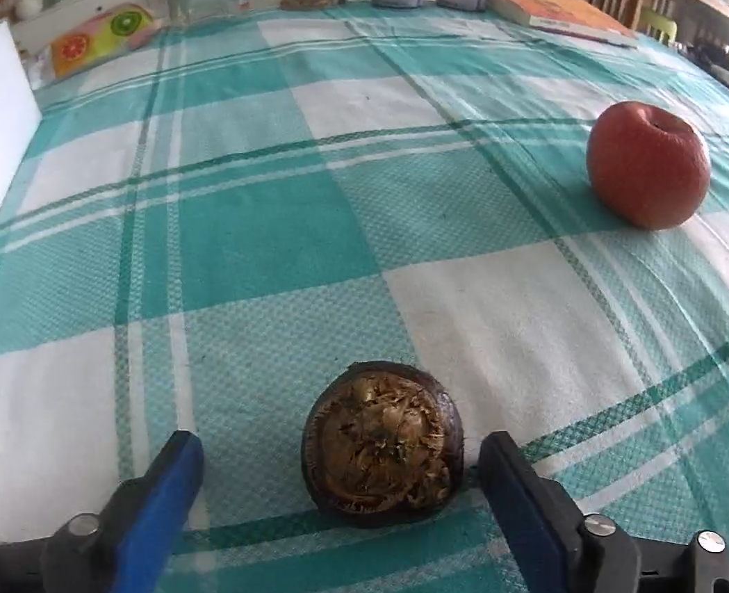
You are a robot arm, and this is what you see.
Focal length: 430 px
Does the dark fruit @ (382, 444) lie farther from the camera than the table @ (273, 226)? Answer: No.
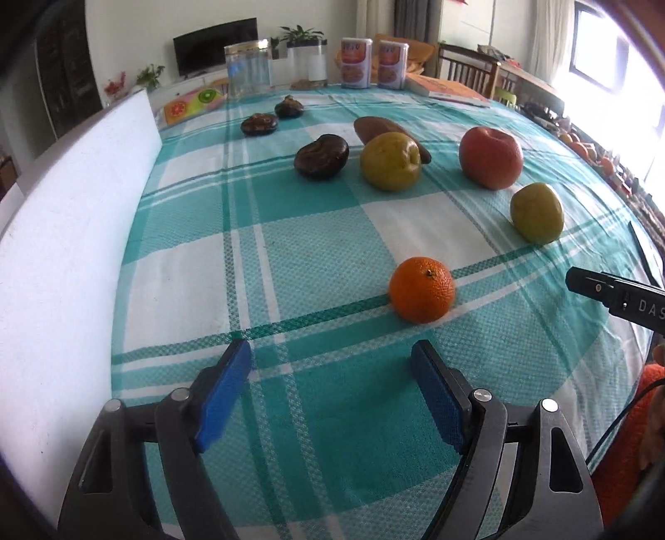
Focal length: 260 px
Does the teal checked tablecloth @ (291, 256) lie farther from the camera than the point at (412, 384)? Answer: Yes.
